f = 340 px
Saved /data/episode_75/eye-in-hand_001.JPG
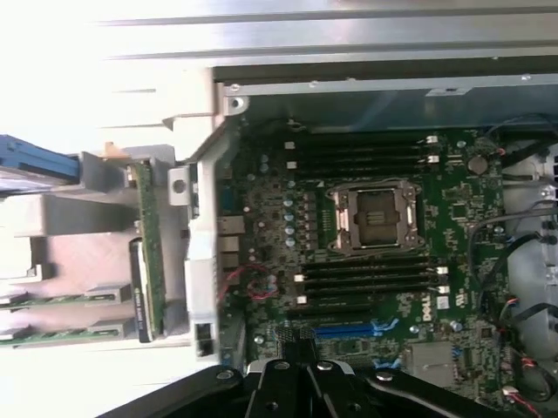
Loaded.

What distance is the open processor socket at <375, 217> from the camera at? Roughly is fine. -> 36 cm
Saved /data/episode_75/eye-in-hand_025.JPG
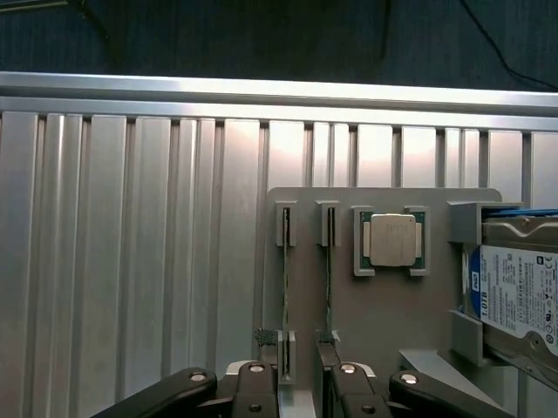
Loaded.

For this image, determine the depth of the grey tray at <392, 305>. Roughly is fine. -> 30 cm
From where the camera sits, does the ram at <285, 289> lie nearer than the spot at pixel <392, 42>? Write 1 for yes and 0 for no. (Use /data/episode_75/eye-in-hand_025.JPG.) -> 1
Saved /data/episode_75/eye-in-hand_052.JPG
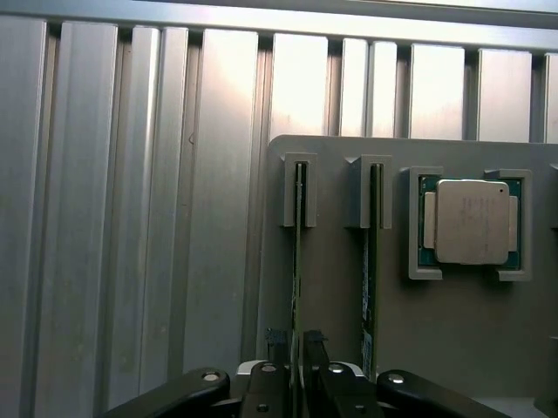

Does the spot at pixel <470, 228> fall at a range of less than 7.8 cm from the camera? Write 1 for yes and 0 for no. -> 0
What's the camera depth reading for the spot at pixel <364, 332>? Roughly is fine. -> 17 cm
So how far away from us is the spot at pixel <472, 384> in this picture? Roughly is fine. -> 18 cm
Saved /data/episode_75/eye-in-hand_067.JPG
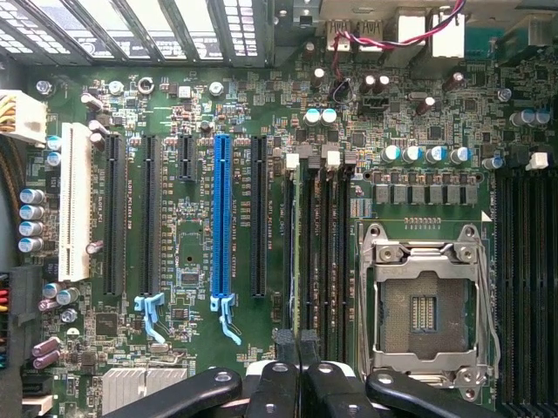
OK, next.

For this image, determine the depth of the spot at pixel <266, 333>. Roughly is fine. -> 20 cm
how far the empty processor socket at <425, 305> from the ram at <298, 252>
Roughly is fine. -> 8 cm
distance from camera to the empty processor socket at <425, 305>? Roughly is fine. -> 20 cm
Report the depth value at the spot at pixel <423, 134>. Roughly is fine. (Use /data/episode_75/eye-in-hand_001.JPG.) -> 36 cm
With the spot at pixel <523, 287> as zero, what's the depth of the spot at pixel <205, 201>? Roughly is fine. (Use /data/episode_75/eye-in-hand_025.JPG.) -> 8 cm
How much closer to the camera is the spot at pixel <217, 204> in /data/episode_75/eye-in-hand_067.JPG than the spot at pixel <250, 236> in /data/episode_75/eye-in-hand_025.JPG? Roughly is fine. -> 11 cm
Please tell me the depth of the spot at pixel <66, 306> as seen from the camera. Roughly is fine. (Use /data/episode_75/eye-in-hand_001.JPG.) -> 36 cm
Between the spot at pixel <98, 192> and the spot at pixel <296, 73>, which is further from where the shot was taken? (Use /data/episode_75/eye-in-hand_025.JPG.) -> The spot at pixel <296, 73>
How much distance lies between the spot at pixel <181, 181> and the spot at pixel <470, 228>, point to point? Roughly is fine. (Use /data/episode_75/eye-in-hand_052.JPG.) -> 15 cm
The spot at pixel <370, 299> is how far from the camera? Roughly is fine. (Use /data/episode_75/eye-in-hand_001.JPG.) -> 36 cm
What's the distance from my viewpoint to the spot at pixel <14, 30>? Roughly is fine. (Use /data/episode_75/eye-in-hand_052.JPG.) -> 19 cm
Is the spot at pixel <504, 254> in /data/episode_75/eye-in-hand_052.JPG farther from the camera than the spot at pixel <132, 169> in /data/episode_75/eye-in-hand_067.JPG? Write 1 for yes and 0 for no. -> 0
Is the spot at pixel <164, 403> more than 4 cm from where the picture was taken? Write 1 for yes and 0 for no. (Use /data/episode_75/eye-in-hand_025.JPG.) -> 1
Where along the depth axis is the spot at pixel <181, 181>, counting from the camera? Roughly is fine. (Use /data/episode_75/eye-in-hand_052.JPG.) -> 19 cm
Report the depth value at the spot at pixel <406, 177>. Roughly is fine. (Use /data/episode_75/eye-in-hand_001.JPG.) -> 37 cm
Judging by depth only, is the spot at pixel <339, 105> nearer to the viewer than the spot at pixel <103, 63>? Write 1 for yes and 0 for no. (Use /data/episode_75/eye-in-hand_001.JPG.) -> 1
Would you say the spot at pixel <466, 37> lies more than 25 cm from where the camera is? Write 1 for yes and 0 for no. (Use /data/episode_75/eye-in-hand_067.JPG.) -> 0
